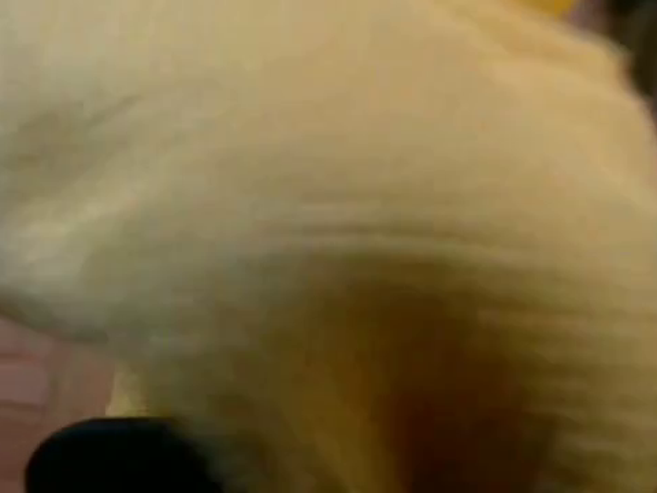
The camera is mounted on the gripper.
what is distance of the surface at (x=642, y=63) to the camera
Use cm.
19.9 cm

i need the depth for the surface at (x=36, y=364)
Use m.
0.167 m

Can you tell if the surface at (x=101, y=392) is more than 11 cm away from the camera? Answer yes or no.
yes

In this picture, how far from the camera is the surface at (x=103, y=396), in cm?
17.1 cm

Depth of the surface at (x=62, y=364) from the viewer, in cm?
16.8 cm

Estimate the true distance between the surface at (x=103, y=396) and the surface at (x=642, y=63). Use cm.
27.3 cm

